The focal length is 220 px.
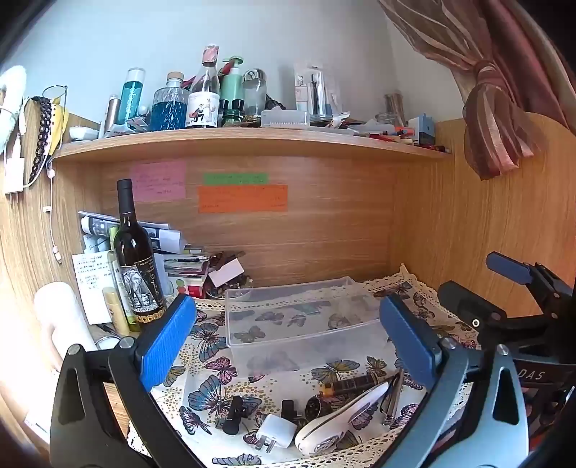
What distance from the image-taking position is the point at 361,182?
548mm

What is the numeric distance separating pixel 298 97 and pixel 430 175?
35.4 centimetres

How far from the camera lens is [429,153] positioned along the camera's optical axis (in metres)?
0.335

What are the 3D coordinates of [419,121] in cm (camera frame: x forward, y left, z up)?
(38.7, -29.6, 25.1)

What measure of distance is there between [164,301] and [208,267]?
0.408ft

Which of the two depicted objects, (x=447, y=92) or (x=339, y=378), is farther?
(x=447, y=92)

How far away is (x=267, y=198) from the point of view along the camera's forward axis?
503mm

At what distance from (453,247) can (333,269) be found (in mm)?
318

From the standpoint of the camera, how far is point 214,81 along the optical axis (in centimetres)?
27.4

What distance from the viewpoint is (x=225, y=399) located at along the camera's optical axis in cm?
22.3

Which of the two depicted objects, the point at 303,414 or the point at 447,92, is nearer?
the point at 303,414

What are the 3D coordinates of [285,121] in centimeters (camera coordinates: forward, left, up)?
(25.4, 0.4, 14.0)

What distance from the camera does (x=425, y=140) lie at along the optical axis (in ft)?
1.299

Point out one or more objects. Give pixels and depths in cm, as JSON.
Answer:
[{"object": "butterfly-print cloth", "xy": [215, 381], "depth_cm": 25.1}]

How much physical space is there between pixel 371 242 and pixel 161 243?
1.718 ft

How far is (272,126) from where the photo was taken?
0.856ft

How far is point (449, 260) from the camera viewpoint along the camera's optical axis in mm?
391

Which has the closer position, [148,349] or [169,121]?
[148,349]
